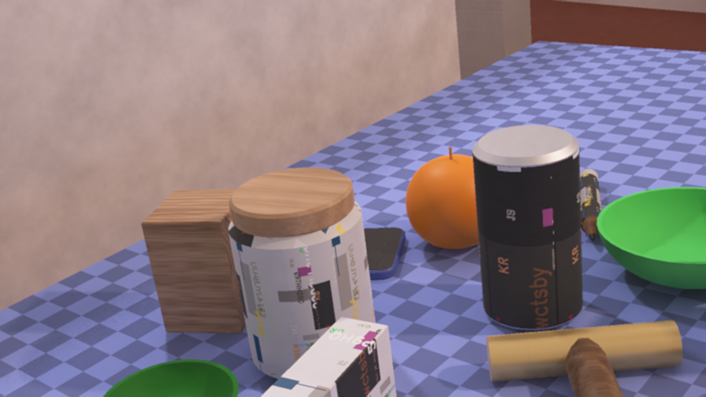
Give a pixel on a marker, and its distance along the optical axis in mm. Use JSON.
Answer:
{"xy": [589, 202], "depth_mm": 729}

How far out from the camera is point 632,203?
2.243 feet

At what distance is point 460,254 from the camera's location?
70.8cm

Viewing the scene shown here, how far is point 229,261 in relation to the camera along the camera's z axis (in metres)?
0.618

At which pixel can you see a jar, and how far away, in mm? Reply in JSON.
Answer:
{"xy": [298, 261], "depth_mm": 531}

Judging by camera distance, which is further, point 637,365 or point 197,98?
point 197,98

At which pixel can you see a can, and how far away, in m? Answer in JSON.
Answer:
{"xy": [529, 226], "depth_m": 0.561}

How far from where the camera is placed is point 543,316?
0.585 m

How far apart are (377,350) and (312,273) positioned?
0.071m

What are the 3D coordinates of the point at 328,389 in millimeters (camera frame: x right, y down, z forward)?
(-12, 93, 446)

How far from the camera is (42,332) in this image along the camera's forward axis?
2.208 feet

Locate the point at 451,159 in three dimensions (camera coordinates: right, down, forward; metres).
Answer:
(0.075, -0.030, 0.699)

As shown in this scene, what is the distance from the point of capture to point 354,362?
1.528ft

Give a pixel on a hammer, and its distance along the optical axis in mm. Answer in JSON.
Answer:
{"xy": [585, 354], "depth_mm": 520}

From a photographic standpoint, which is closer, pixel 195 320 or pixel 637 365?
pixel 637 365

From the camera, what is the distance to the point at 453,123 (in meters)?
0.997

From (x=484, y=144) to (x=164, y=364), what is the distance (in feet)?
0.801

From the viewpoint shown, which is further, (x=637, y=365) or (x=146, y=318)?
(x=146, y=318)

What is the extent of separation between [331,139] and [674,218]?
23.06 inches

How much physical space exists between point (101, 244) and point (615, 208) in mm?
532

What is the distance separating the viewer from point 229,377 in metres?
0.554
